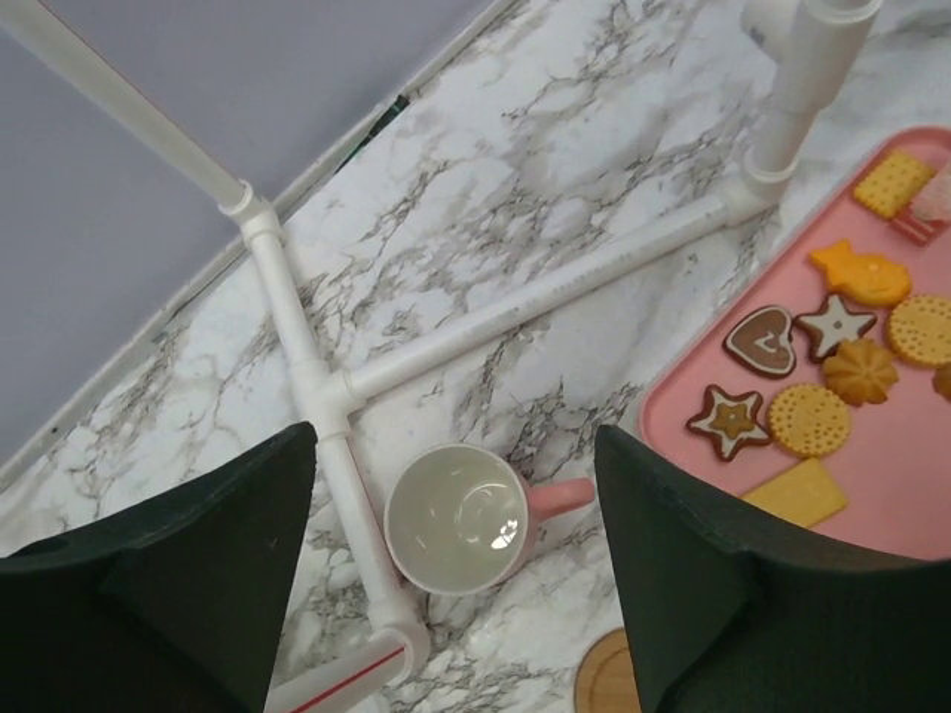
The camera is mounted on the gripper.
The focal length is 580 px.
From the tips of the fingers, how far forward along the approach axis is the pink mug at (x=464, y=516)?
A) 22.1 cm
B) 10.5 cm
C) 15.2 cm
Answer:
B
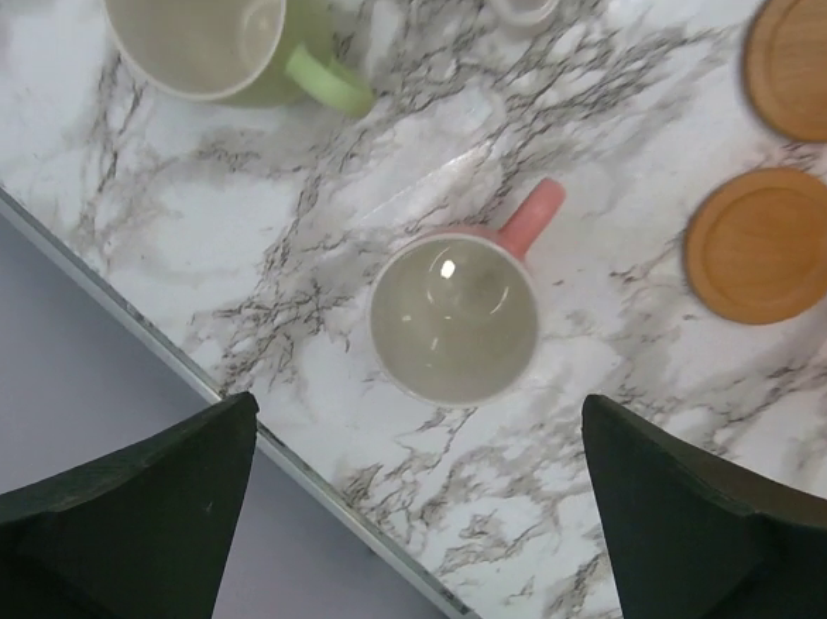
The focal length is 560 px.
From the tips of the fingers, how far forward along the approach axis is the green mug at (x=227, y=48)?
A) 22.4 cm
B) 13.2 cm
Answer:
A
